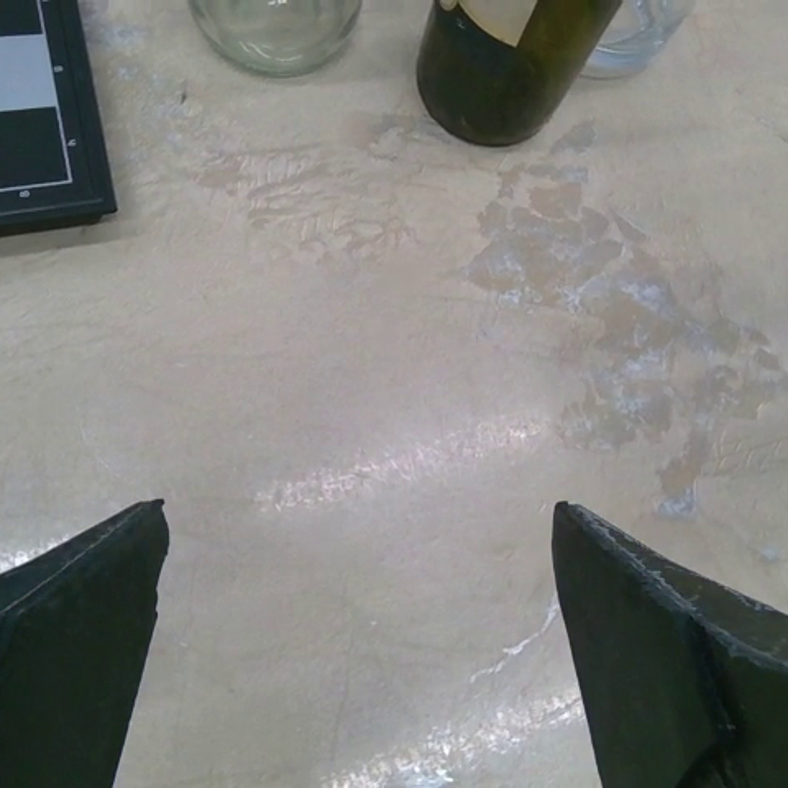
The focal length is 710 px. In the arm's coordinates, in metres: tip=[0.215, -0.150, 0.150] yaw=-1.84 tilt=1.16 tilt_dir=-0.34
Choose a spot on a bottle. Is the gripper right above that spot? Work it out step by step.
Bottle: pixel (276, 36)
Where the gripper would land: (310, 568)
Gap right in the image ≈ -0.027 m
Gap up in the image ≈ 0.235 m
Image right, in the arm's axes = (cos(yaw), sin(yaw)) = (cos(-1.84), sin(-1.84)) = (-0.266, -0.964)
Image up, in the arm's axes = (-sin(yaw), cos(yaw)) = (0.964, -0.266)
Move = gap right × image right + gap up × image up = -0.027 × (-0.266, -0.964) + 0.235 × (0.964, -0.266) = (0.234, -0.036) m
Goal = tip + move = (0.215, -0.150) + (0.234, -0.036) = (0.449, -0.186) m
Distance to move = √(0.234² + (-0.036)²) = 0.237 m
Lined up (within 0.02 m)? 0.237 ≥ 0.02, so no
